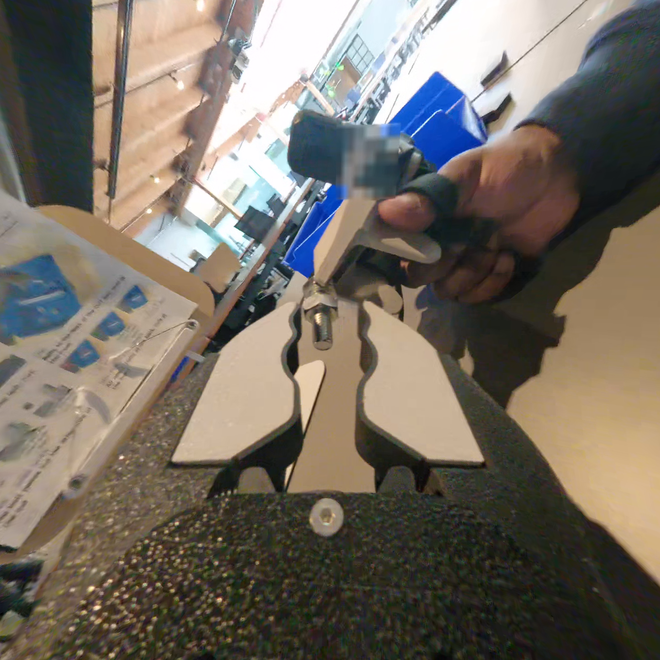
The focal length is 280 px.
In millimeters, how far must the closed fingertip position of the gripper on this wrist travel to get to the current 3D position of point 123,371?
303

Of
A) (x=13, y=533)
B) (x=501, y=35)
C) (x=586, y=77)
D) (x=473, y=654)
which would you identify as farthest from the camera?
(x=501, y=35)

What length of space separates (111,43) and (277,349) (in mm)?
5133

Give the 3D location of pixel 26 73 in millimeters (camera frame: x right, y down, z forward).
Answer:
(-2244, -1898, 2048)

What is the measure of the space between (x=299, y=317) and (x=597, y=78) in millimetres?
223

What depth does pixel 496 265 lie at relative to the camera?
0.602 feet

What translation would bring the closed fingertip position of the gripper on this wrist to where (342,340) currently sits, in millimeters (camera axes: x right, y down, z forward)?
(18, 25, 224)

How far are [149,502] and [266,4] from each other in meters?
6.92

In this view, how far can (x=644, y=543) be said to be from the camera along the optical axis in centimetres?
10.2

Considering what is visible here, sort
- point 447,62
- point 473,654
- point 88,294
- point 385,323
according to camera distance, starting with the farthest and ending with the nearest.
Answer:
point 447,62 → point 88,294 → point 385,323 → point 473,654

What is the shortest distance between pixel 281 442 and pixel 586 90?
0.25m

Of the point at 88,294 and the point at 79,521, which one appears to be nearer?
the point at 79,521

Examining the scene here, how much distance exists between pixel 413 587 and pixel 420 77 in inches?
63.21

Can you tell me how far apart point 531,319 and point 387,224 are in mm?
121

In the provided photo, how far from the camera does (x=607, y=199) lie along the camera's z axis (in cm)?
18.4

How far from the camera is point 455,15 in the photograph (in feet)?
4.61

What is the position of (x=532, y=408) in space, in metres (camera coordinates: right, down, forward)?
(0.113, 0.044, 0.155)

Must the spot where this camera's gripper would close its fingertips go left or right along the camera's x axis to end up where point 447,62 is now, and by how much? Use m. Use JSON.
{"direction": "right", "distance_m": 0.376}

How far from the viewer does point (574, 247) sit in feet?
0.63

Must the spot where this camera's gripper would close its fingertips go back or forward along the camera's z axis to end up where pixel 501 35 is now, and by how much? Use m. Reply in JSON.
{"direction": "forward", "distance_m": 0.464}

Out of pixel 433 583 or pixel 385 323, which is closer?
pixel 433 583

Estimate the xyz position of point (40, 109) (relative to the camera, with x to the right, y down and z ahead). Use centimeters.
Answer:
(-236.9, -180.3, 226.7)

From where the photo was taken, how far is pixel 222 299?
6.751 ft

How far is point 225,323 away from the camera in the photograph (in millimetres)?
1847

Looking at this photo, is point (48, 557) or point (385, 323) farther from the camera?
point (48, 557)

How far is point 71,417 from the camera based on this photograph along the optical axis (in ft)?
0.94

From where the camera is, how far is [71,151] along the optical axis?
255.4 centimetres
